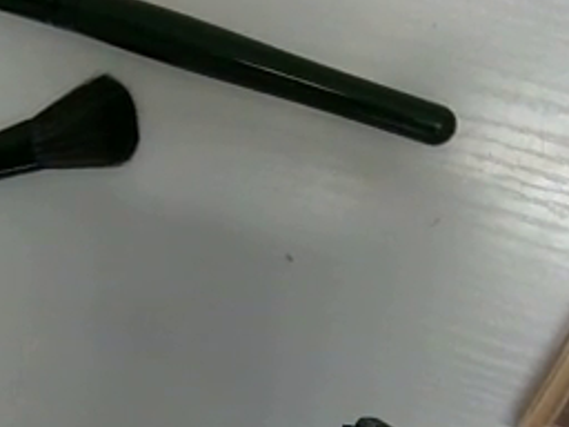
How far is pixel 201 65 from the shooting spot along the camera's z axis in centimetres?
25.0

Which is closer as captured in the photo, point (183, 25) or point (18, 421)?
point (183, 25)

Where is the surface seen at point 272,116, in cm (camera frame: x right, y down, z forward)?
(-0.4, -2.7, 25.4)

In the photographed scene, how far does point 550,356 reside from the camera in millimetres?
251

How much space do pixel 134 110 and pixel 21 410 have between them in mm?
103

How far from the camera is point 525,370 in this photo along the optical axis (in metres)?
0.252

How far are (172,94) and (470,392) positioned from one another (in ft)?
0.394

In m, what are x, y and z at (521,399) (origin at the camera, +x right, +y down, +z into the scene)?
(0.065, 0.052, 0.253)

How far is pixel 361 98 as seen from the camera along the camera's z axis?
24.4 centimetres

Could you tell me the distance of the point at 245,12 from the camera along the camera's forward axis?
0.828 feet

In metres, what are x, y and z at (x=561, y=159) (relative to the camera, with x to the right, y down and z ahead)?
(0.072, -0.013, 0.246)

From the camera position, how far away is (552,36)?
244 millimetres

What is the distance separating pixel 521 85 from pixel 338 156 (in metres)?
0.050

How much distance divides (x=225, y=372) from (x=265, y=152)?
6.6 centimetres

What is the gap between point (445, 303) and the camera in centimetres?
25.3

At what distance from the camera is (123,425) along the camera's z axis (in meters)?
0.267

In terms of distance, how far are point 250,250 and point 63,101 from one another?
0.070 meters

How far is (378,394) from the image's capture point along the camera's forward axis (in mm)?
257

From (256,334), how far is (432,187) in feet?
0.212
